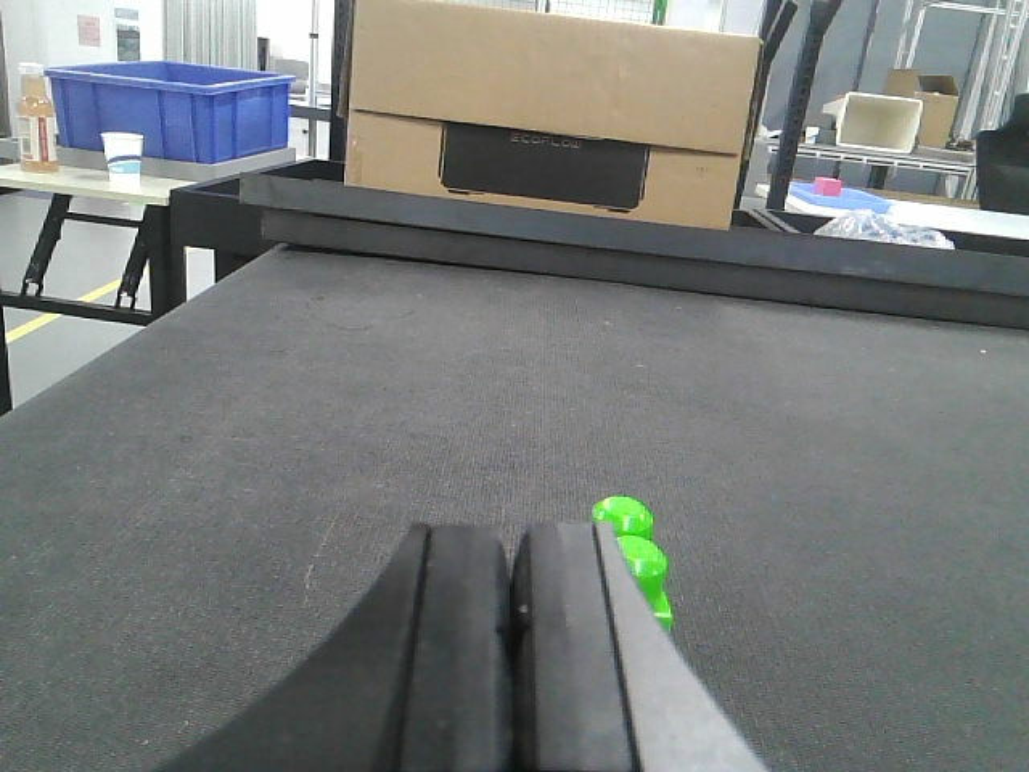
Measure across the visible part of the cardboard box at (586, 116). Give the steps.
True size: about 45.4 cm
Edge pixels: (350, 89), (743, 134)
Apparent size = sqrt((743 - 350)^2 + (134 - 89)^2) = 396 px
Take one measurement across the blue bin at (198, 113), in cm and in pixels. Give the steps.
True size: about 46.2 cm
Edge pixels: (54, 97), (287, 123)
Apparent size = sqrt((287 - 54)^2 + (123 - 97)^2) = 234 px
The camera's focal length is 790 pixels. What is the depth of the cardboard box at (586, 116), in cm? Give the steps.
Depth = focal length * true size / apparent size = 790 * 45.4 / 396 = 90.6 cm
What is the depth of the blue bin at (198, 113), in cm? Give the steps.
Depth = focal length * true size / apparent size = 790 * 46.2 / 234 = 156.0 cm
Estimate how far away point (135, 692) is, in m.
0.30
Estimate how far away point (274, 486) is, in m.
0.44
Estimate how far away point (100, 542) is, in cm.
38.3
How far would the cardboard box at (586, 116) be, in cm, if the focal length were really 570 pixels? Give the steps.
Depth = focal length * true size / apparent size = 570 * 45.4 / 396 = 65.3 cm
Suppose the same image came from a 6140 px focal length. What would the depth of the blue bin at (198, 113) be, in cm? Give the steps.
Depth = focal length * true size / apparent size = 6140 * 46.2 / 234 = 1212.3 cm
